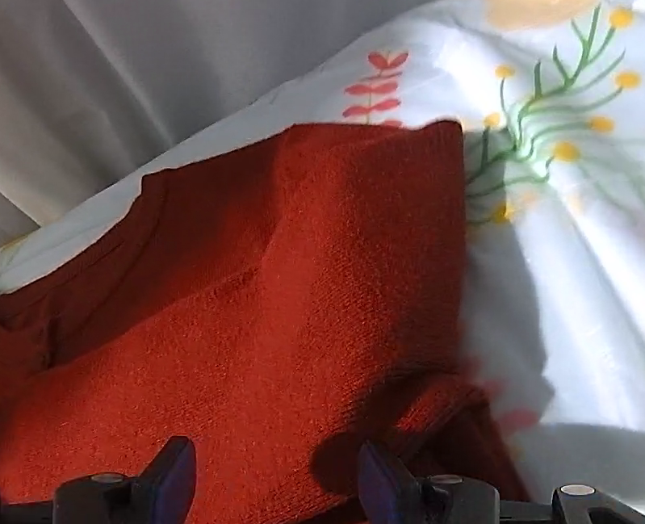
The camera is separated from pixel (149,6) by 0.40 m.
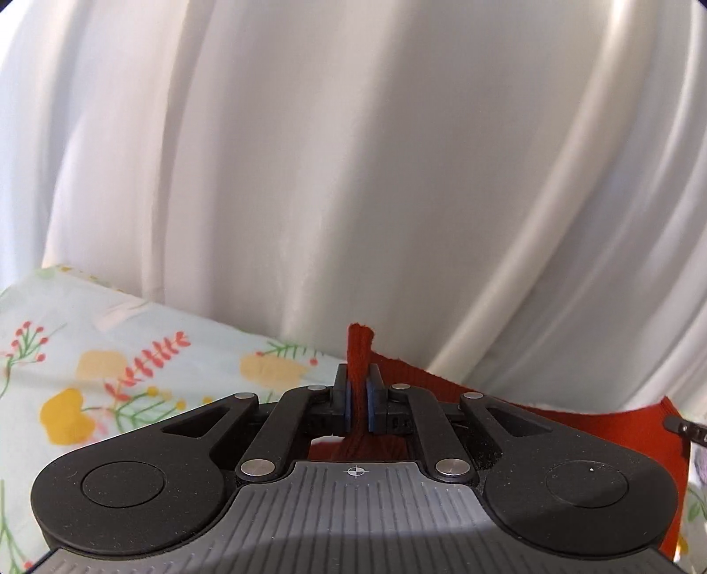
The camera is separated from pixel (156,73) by 0.25 m.
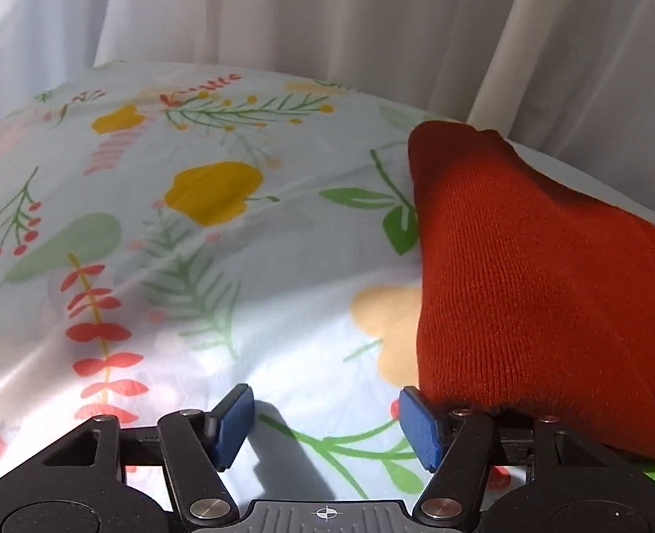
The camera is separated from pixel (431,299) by 0.17 m.
